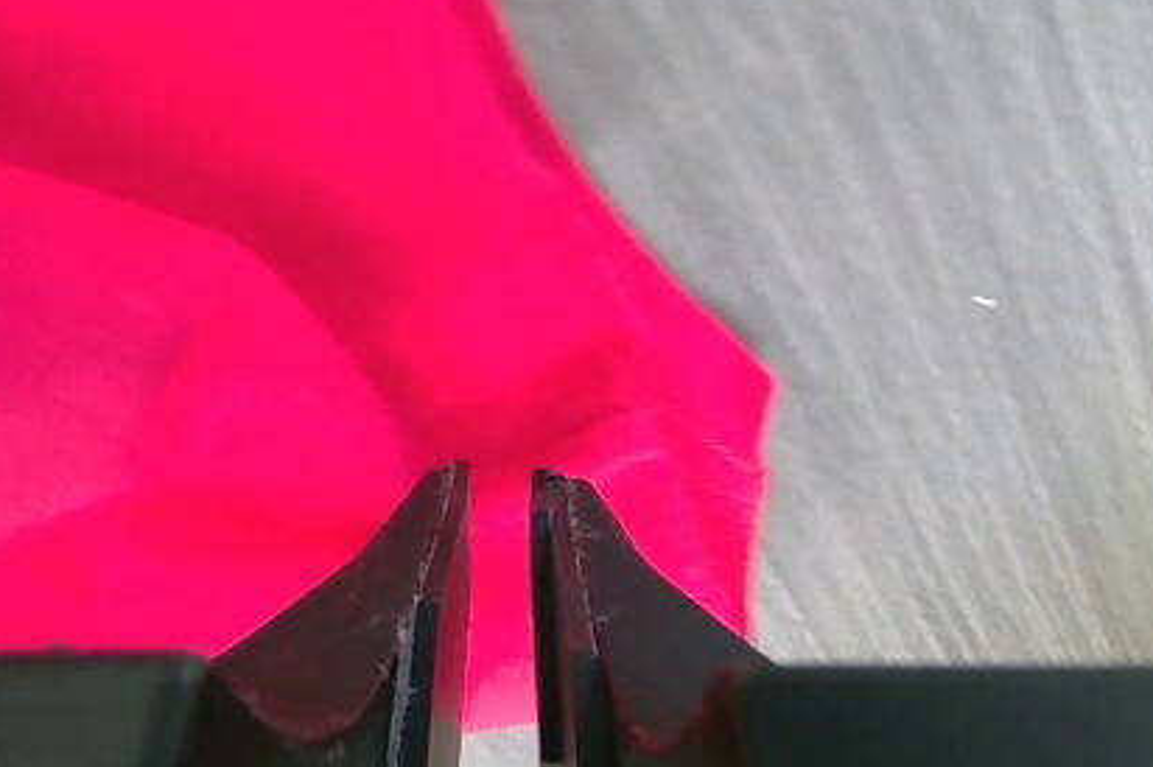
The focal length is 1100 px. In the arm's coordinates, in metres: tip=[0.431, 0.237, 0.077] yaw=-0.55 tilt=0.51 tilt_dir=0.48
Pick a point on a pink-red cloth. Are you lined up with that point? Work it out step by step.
Pink-red cloth: at (110, 208)
Going straight down, the gripper lands at: (434, 348)
Error right in the image ≈ -0.051 m
Error up in the image ≈ 0.029 m
Image right, in the arm's axes = (cos(yaw), sin(yaw)) = (cos(-0.55), sin(-0.55)) = (0.853, -0.523)
Image up, in the arm's axes = (-sin(yaw), cos(yaw)) = (0.523, 0.853)
Move = error right × image right + error up × image up = -0.051 × (0.853, -0.523) + 0.029 × (0.523, 0.853) = (-0.028, 0.051) m
New position = tip + move = (0.431, 0.237) + (-0.028, 0.051) = (0.403, 0.288) m
Length of the move = √((-0.028)² + 0.051²) = 0.058 m
Lined up (within 0.02 m)? 0.058 ≥ 0.02, so no
